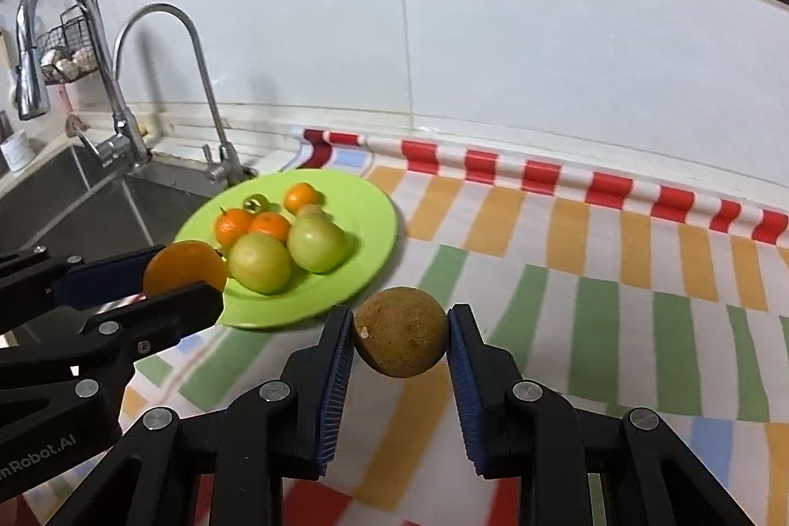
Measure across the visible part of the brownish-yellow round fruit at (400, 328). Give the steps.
True size ≈ 2.7 cm
Edges: (393, 287), (409, 378)
Apparent size = √((409 - 393)² + (378 - 287)²) = 92 px
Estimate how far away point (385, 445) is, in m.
0.211
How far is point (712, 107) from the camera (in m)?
0.290
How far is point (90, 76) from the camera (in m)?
0.718
